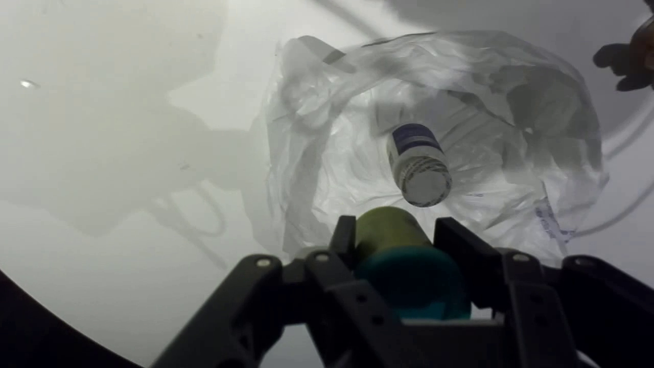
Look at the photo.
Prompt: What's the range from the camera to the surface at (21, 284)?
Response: 487 mm

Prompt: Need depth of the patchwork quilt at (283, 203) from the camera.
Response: not found

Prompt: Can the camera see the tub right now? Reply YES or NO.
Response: YES

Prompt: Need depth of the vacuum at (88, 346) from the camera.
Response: no vacuum visible

